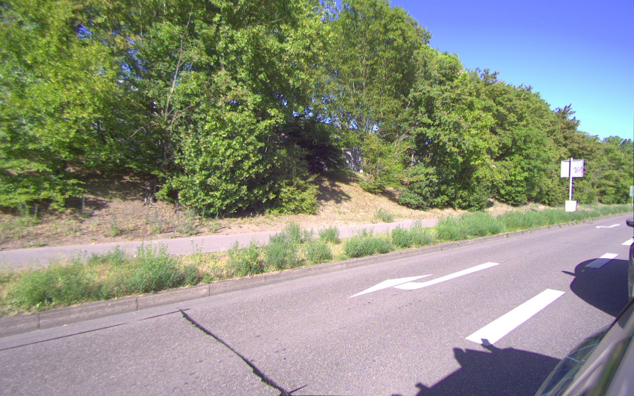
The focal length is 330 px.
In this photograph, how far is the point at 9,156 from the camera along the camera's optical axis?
8.19 metres

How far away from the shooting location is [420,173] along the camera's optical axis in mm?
18025

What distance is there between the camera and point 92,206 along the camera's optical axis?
919 centimetres

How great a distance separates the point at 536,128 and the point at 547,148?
3761 mm

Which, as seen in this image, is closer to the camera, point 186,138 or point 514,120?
point 186,138

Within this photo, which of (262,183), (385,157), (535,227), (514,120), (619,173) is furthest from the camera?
(619,173)

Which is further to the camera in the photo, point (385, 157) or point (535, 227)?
point (385, 157)

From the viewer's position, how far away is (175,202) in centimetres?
1071

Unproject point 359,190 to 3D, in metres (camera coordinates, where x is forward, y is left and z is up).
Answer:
(17.92, -2.52, 0.20)

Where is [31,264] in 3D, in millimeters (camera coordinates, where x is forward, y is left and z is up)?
(5474, 4689, -1135)

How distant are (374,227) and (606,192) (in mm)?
67266

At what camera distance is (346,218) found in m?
13.6

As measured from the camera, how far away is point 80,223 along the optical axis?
27.3ft

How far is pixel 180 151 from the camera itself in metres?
10.9

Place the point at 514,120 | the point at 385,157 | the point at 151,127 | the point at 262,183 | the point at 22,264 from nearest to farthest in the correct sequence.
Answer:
the point at 22,264, the point at 151,127, the point at 262,183, the point at 385,157, the point at 514,120

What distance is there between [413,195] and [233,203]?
1092 cm

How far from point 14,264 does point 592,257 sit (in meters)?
11.9

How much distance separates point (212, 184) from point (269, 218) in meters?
2.47

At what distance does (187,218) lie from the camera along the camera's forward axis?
996 centimetres

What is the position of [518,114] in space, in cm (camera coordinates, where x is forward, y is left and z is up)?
(3241, -2035, 757)

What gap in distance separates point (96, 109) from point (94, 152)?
1.13 metres

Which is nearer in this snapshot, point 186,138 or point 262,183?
point 186,138

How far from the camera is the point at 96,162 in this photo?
922 cm
